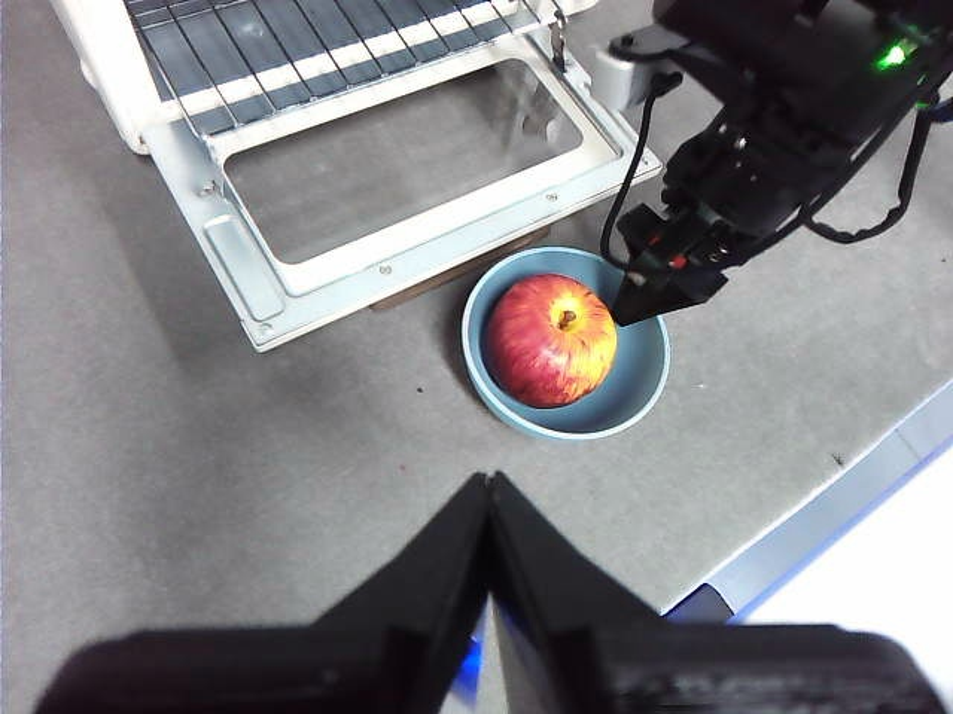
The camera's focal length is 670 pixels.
Seen from the wrist camera, the apple is offset from the fingertips by 3.4 centimeters to the right.
Seen from the wrist camera, the bowl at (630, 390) is offset from the fingertips by 8.2 centimeters to the right.
Only counting the approach direction, the bowl is forward of the fingertip plane by 25.5 centimeters.
Along the tool axis, the apple sits beyond the tool tip by 24.3 centimeters.
